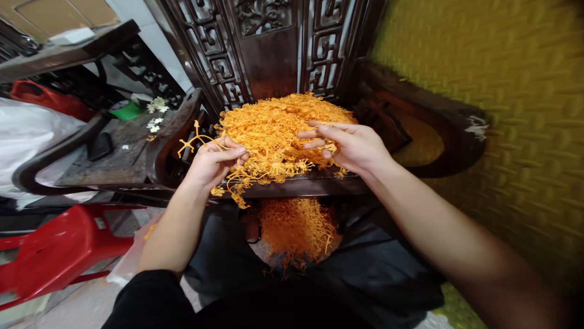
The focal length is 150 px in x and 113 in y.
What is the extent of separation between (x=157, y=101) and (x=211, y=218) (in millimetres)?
634

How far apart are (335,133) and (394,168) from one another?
0.338 feet

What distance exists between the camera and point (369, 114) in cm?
52.5

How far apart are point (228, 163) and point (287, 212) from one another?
36.5 centimetres

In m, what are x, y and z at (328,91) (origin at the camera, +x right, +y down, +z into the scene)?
(0.129, -0.368, 0.609)

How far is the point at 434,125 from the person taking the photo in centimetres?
33.6

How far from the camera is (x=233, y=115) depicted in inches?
17.93

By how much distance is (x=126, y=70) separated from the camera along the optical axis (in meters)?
0.286

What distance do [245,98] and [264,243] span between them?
0.863m

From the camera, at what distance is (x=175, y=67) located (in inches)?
19.50

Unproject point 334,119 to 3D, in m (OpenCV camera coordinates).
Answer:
(0.122, -0.179, 0.489)

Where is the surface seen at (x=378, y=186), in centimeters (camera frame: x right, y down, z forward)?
(12.9, 4.7, 26.8)

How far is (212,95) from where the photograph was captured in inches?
20.85

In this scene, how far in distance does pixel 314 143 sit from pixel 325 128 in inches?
1.37

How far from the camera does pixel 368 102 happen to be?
0.523 m

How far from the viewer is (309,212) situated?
0.564 meters

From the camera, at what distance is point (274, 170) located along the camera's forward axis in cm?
24.3

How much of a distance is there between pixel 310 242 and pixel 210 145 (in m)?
0.478
